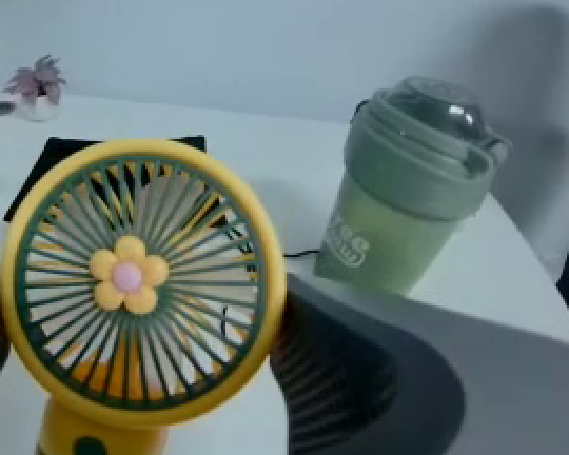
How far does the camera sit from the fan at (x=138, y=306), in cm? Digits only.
6.8
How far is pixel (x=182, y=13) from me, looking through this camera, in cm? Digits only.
40.5
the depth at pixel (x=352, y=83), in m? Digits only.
0.526
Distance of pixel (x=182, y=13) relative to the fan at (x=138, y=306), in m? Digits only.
0.496
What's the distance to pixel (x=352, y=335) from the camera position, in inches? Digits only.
2.6
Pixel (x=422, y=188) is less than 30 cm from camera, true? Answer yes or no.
yes
